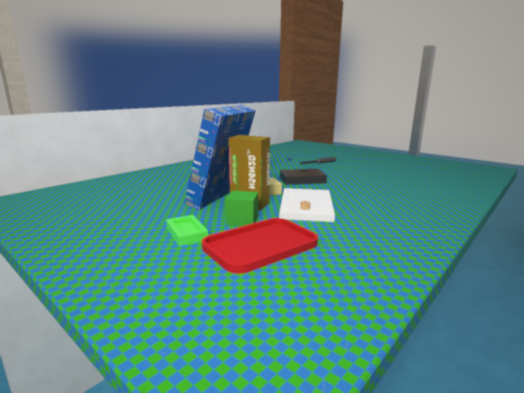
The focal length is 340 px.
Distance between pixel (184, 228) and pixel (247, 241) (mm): 112
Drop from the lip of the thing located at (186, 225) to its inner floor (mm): 8
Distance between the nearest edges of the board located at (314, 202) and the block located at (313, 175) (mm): 74
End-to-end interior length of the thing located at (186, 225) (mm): 61
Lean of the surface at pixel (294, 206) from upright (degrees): 87
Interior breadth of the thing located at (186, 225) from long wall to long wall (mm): 31
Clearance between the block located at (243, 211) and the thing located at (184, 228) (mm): 46
